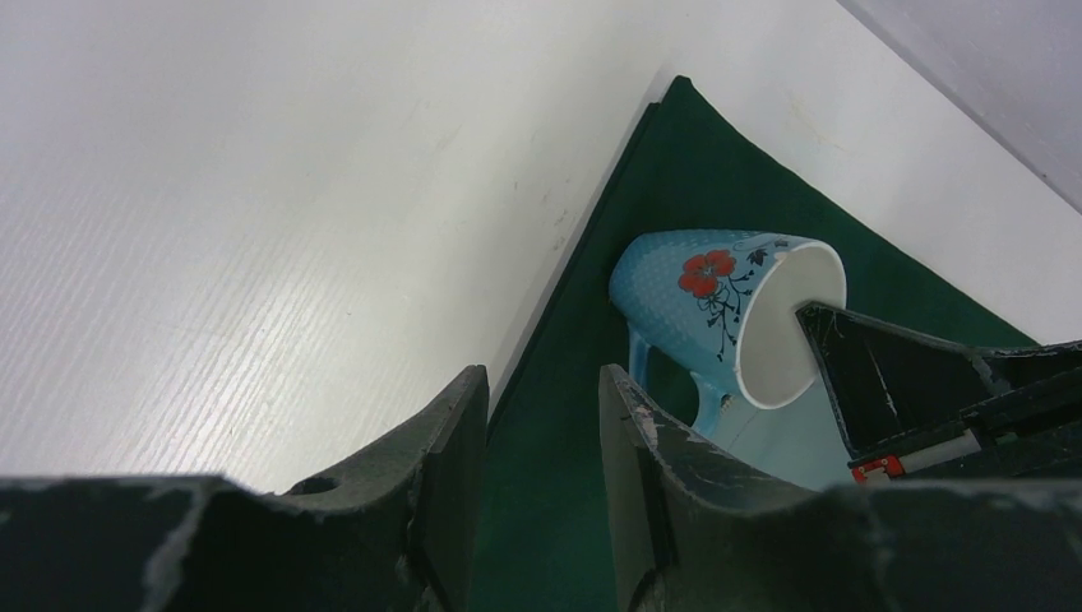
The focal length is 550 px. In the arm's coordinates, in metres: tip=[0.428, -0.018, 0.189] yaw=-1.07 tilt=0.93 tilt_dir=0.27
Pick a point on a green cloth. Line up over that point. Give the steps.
Green cloth: pixel (697, 179)
Going straight down, the gripper lands at: (456, 343)
Offset right in the picture: about 0.152 m
Offset up in the picture: about 0.101 m
Picture right, in the arm's axes = (cos(yaw), sin(yaw)) = (cos(-1.07), sin(-1.07)) = (0.480, -0.877)
Picture up, in the arm's axes = (-sin(yaw), cos(yaw)) = (0.877, 0.480)
Move = offset right * picture right + offset up * picture up = 0.152 * (0.480, -0.877) + 0.101 * (0.877, 0.480) = (0.162, -0.085) m
New position = tip + move = (0.428, -0.018) + (0.162, -0.085) = (0.590, -0.103) m
Length of the move = sqrt(0.162^2 + (-0.085)^2) = 0.183 m
Already lined up (within 0.02 m)? 0.183 >= 0.02, so no
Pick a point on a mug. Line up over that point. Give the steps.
Mug: pixel (711, 287)
Going straight down, the gripper lands at: (456, 343)
Offset right in the picture: about 0.108 m
Offset up in the picture: about 0.028 m
Picture right, in the arm's axes = (cos(yaw), sin(yaw)) = (cos(-1.07), sin(-1.07)) = (0.480, -0.877)
Picture up, in the arm's axes = (-sin(yaw), cos(yaw)) = (0.877, 0.480)
Move = offset right * picture right + offset up * picture up = 0.108 * (0.480, -0.877) + 0.028 * (0.877, 0.480) = (0.076, -0.081) m
New position = tip + move = (0.428, -0.018) + (0.076, -0.081) = (0.504, -0.099) m
Length of the move = sqrt(0.076^2 + (-0.081)^2) = 0.111 m
Already lined up (within 0.02 m)? 0.111 >= 0.02, so no
